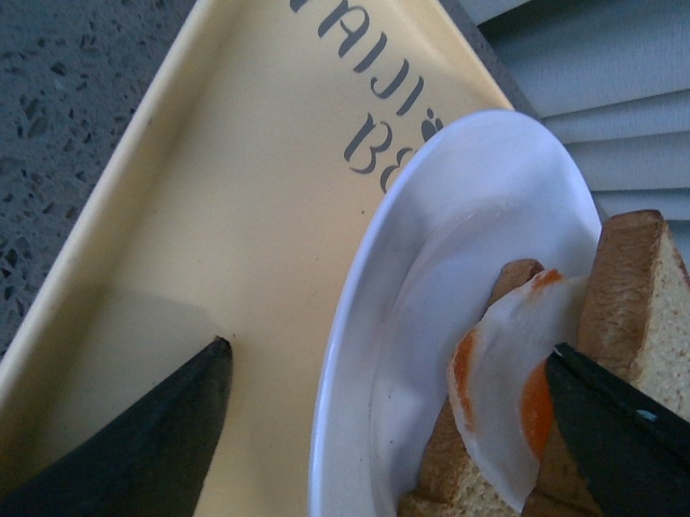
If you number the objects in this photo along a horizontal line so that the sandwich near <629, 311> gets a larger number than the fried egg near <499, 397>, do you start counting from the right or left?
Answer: left
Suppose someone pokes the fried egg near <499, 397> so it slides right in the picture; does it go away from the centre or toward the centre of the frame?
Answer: away from the centre
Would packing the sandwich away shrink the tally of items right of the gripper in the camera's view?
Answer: yes
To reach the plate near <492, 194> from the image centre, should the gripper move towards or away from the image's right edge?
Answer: towards
